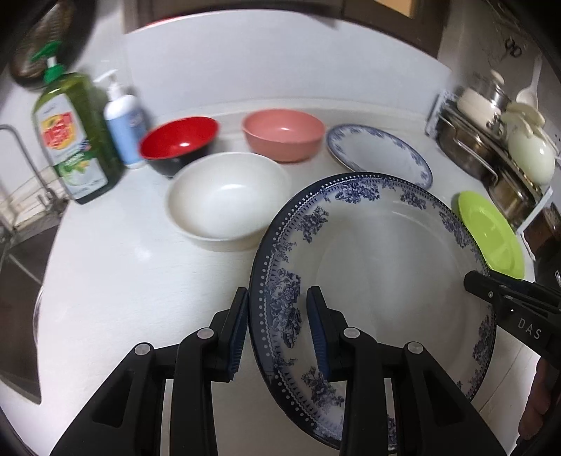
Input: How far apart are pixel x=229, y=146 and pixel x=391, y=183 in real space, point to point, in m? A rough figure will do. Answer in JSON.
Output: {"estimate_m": 0.26}
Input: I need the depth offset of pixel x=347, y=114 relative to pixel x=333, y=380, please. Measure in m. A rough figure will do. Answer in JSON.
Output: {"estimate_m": 0.31}
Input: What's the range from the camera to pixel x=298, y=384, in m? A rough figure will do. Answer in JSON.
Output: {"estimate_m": 0.09}
